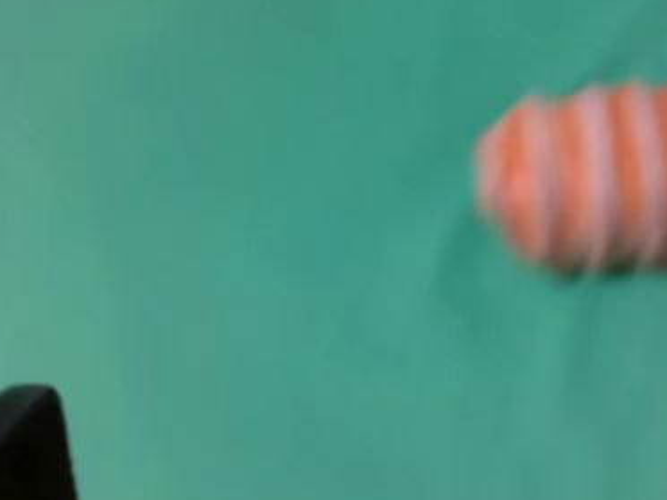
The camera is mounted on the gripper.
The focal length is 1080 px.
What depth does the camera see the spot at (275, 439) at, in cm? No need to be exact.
31
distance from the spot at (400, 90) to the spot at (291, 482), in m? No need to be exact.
0.13
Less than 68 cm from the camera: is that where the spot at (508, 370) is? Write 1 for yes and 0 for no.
1
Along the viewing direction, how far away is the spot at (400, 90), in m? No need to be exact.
0.36
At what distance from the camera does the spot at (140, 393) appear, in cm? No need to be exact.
32
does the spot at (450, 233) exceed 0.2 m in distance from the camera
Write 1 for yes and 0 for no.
1
